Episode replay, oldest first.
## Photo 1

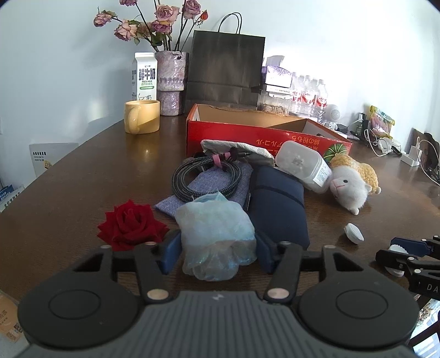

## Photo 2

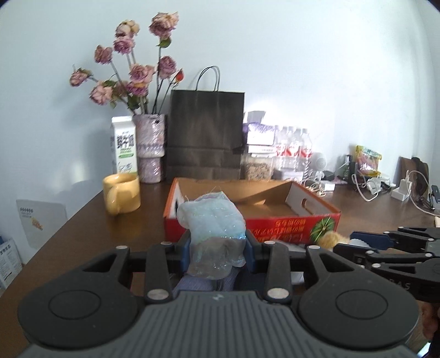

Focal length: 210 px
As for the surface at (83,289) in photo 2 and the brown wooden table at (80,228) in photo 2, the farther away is the brown wooden table at (80,228) in photo 2.
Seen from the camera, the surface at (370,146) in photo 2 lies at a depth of 0.857 meters.
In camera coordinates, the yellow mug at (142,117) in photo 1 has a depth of 0.454 meters.
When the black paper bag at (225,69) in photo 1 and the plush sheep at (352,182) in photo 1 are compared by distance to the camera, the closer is the plush sheep.
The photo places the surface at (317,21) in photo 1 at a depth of 0.596 meters.
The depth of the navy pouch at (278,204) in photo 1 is 0.200 meters.
